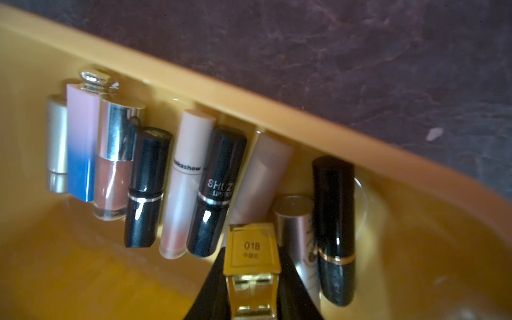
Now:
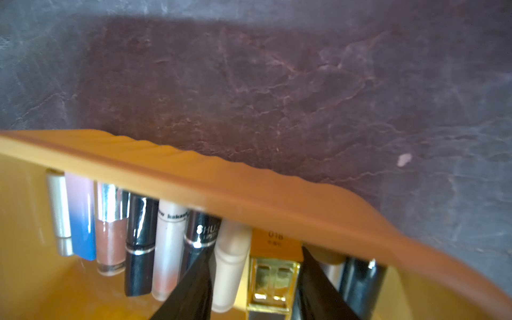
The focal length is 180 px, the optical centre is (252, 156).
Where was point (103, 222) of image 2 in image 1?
[105, 161]
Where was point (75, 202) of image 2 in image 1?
[75, 133]
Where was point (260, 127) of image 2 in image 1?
[288, 81]
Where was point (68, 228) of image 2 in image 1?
[63, 163]
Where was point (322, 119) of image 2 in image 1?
[356, 79]
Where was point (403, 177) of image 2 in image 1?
[429, 153]
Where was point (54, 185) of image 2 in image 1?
[55, 114]
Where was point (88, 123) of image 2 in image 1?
hidden
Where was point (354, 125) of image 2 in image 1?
[389, 90]
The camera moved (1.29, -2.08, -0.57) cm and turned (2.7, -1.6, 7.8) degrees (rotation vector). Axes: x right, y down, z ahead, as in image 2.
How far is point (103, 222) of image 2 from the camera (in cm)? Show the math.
In image 1: (105, 161)
Lens distortion: small
With the camera's turn undone = (105, 161) rotated by (-2.7, 1.6, -7.8) degrees = (115, 189)
Parallax in y = 189 − 222 = -33 px
Pixels from centre = 189 − 156 = 33 px
Depth = (focal length × move down − pixels from centre × move ahead) / parallax = (180 × (-2.08) − 33 × (-0.57)) / (-33) = (-374.4 − (-18.81)) / (-33) = -355.59 / (-33) = 10.8 cm
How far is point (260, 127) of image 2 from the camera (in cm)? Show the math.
In image 1: (288, 81)
Lens distortion: small, but non-square pixels can throw off triangulation
Depth by eye ≈ 10.6 cm
